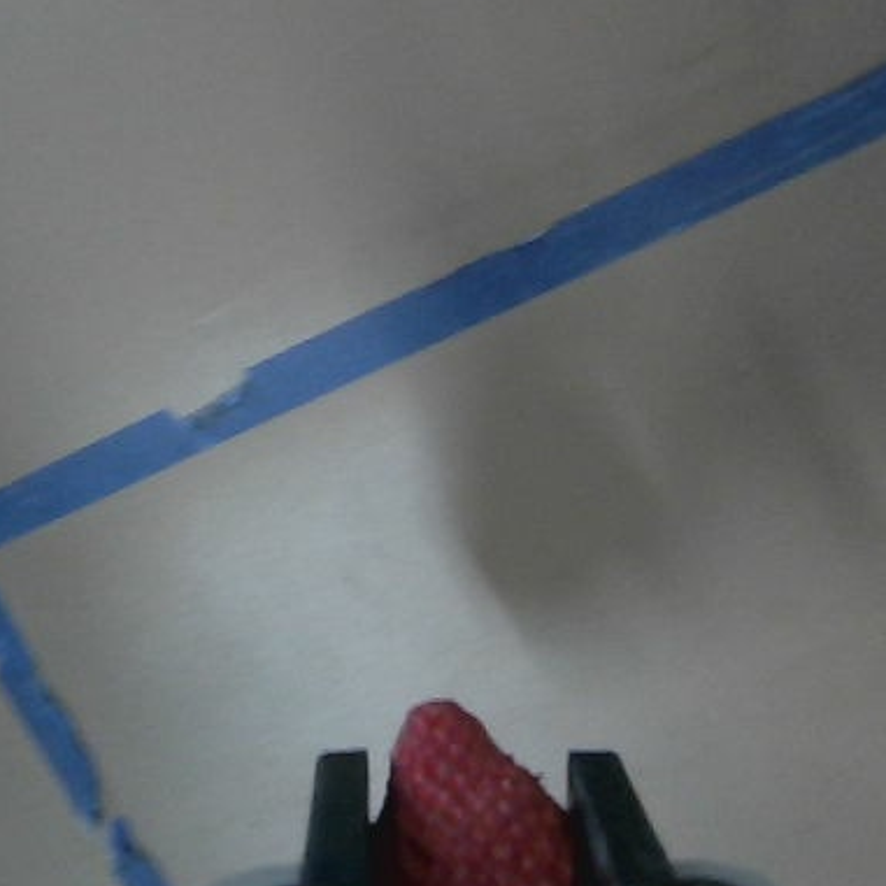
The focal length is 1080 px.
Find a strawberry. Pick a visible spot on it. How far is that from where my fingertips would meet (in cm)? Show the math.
Where the fingertips would meet: at (469, 820), depth ~ 16.0 cm
Strawberry: at (473, 859), depth ~ 13.3 cm
Forward = object depth - fingertip depth = 13.3 - 16.0 = -2.7 cm
Right of the fingertips ~ -0.2 cm
Down from the fingertips ~ -0.5 cm
Total distance = sqrt(forward**2 + right**2 + down**2) = sqrt((-2.7)**2 + (-0.2)**2 + (-0.5)**2) = 2.8 cm
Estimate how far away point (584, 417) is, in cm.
18.4
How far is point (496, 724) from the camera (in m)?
0.199
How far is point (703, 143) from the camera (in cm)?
17.1
